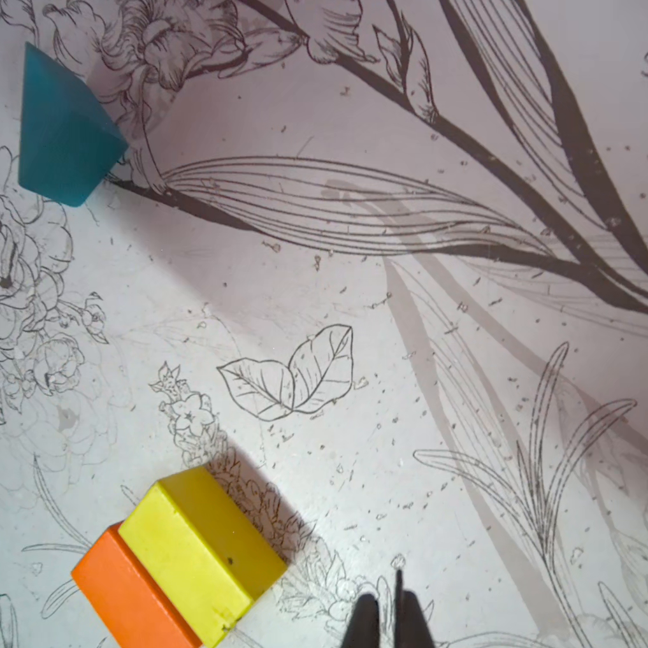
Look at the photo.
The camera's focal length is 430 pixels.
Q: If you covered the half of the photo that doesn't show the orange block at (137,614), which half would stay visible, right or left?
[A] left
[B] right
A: [A]
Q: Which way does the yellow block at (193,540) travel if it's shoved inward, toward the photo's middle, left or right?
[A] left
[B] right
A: [B]
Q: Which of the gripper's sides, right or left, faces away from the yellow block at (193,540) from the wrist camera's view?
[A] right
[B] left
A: [A]
